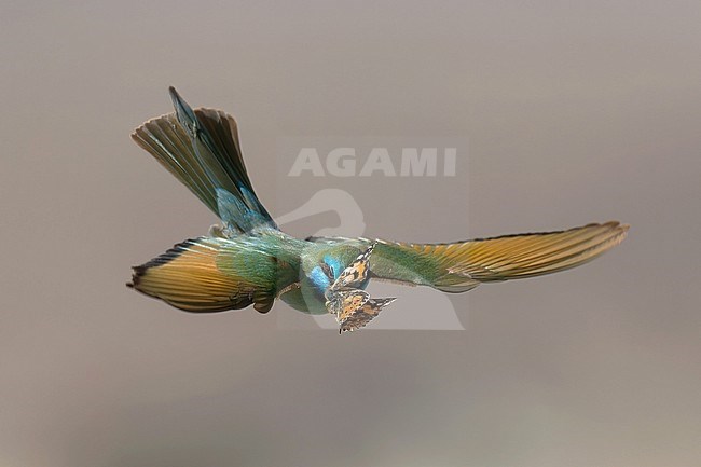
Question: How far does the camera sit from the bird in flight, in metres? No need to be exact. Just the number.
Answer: 0.83

